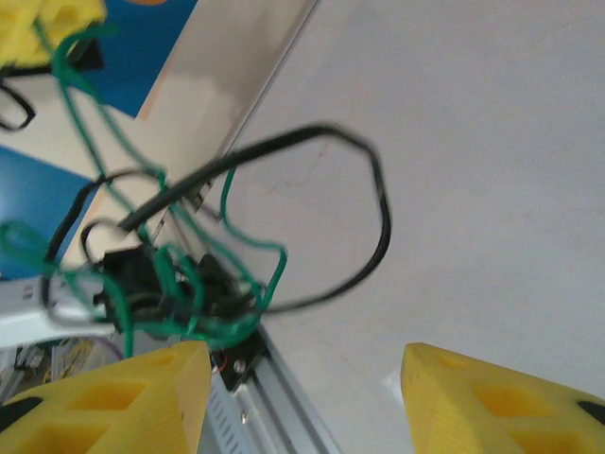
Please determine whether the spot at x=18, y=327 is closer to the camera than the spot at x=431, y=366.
no

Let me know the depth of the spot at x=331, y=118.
about 45 cm

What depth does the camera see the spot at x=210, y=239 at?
about 56 cm

